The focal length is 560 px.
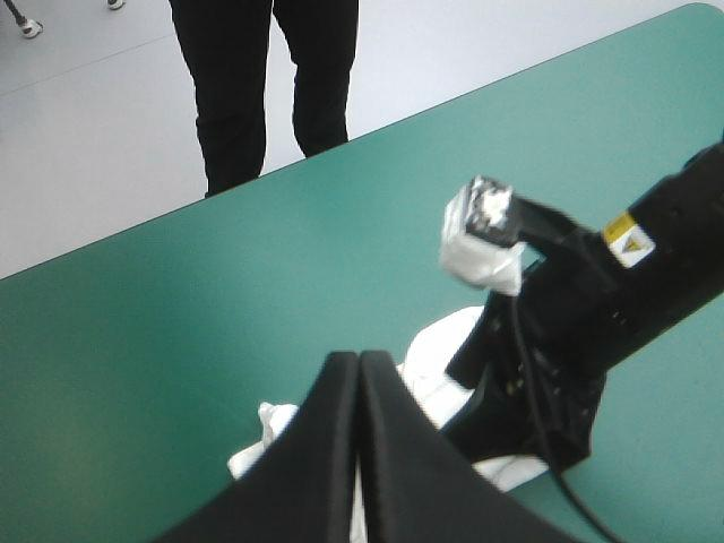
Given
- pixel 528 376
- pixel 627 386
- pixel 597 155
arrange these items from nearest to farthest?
pixel 528 376 → pixel 627 386 → pixel 597 155

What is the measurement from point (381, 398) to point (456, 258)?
8.66 inches

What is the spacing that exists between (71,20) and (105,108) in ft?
2.043

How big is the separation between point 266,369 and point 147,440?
0.396ft

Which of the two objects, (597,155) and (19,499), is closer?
(19,499)

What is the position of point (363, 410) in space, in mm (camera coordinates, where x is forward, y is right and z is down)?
(95, 1, 28)

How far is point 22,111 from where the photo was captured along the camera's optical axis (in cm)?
207.0

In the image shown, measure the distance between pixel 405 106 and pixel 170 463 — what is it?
145.7 centimetres

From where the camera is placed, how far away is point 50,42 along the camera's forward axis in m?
2.294

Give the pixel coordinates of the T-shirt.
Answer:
(266, 442)

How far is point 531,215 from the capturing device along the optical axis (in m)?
0.320

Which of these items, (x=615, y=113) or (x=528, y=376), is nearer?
(x=528, y=376)

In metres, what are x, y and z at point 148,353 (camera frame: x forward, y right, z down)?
(0.560, -0.207, 0.109)

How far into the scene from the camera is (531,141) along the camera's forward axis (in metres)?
0.662

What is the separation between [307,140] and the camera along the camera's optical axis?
1.451 metres

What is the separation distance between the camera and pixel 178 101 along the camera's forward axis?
2008 millimetres

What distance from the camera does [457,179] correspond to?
0.643m

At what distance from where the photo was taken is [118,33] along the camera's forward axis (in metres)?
2.280
